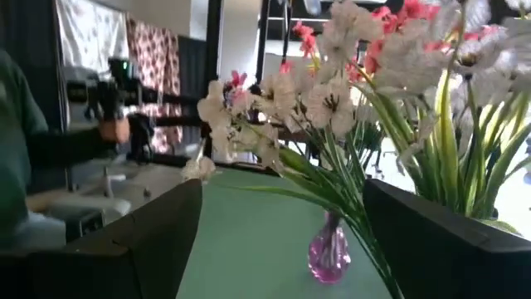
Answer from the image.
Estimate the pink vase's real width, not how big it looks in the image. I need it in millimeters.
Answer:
around 64 millimetres
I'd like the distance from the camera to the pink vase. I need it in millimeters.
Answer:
around 397 millimetres
